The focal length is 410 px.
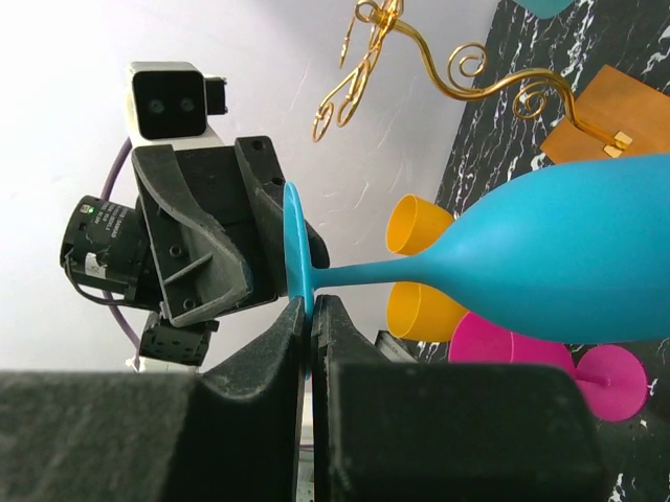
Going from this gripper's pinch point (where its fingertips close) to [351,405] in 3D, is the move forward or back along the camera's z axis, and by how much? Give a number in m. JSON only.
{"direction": "back", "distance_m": 0.114}

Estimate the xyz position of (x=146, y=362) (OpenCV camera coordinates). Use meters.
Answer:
(-0.168, 0.095, 0.362)

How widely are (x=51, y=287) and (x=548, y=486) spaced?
863mm

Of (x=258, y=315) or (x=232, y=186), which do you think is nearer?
(x=232, y=186)

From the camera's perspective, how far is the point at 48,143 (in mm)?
679

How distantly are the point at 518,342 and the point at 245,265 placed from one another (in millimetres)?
257

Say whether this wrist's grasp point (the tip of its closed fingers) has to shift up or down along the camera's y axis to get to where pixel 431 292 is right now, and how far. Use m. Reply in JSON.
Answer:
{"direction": "down", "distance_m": 0.027}

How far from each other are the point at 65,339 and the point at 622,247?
858 millimetres

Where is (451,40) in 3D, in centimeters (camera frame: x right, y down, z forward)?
(23.3, -43.1, 82.0)

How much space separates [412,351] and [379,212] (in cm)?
28.3

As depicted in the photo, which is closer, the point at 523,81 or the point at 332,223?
the point at 523,81

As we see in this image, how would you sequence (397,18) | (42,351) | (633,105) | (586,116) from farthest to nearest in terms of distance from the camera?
(42,351)
(586,116)
(633,105)
(397,18)

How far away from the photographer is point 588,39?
0.558 metres

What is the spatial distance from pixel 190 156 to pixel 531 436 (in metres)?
0.244

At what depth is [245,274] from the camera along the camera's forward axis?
15.8cm

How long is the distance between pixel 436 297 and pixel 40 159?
2.216 ft

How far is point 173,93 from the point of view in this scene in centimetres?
24.6

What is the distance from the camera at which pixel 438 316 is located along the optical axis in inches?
19.01

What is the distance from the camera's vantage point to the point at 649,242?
130mm

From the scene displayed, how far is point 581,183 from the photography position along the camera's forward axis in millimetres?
145

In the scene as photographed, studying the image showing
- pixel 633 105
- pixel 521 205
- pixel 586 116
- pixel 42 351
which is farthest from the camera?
pixel 42 351

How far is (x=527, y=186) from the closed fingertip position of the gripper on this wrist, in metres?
0.091

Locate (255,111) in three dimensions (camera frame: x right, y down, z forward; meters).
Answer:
(-0.146, -0.263, 0.751)

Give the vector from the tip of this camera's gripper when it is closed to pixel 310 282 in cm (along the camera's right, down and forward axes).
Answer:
(-0.1, -0.7, 0.1)

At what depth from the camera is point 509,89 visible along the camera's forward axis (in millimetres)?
697

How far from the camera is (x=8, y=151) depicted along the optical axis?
26.27 inches
